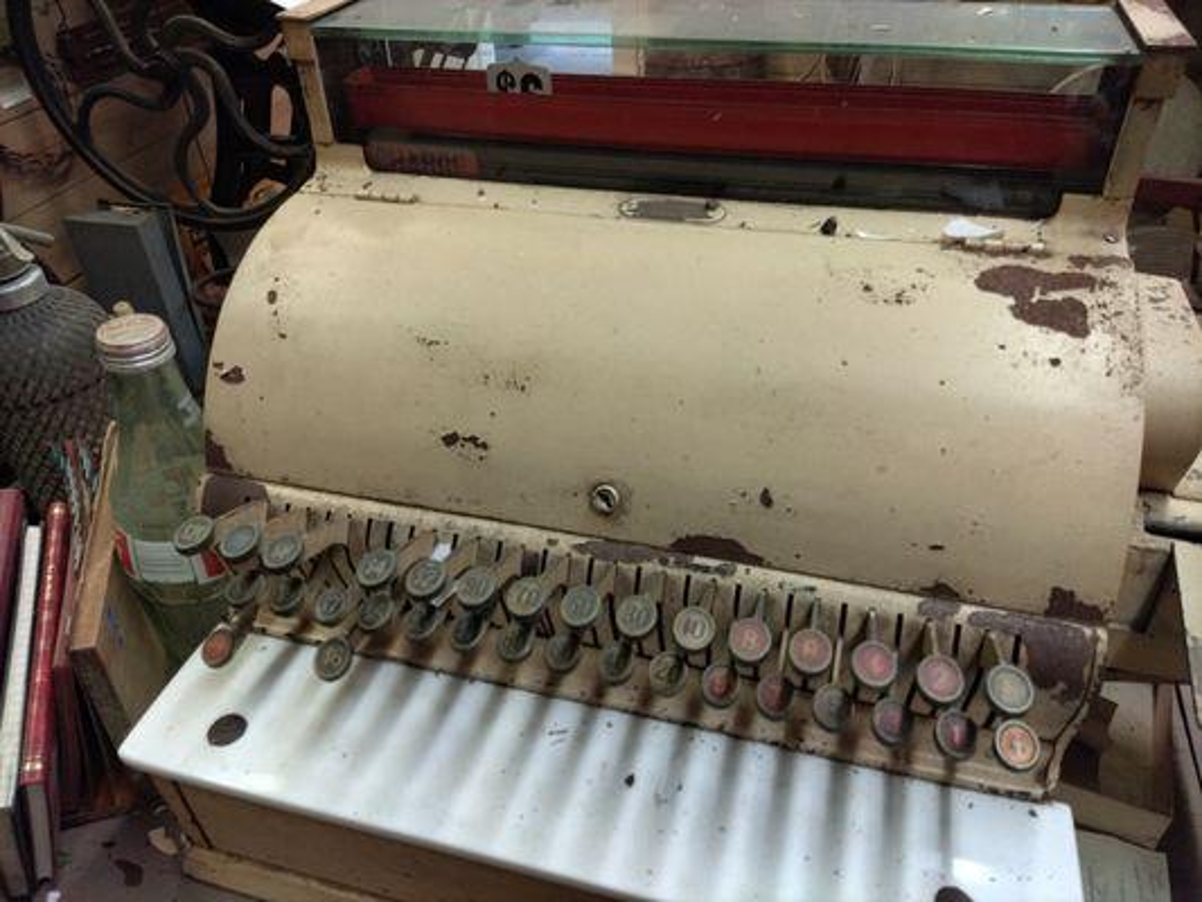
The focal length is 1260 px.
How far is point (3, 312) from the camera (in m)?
1.038
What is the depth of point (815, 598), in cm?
69.3
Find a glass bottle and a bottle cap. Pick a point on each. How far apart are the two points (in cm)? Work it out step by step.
Glass bottle: at (156, 481), depth ≈ 85.1 cm
Bottle cap: at (134, 343), depth ≈ 78.4 cm
Gap in the image plane ≈ 8.8 cm
Depth gap = 85.1 - 78.4 = 6.7 cm
Total distance = √(gap in the image plane² + depth gap²) = √(8.8² + 6.7²) = 11.1 cm
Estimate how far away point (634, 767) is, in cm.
69.4
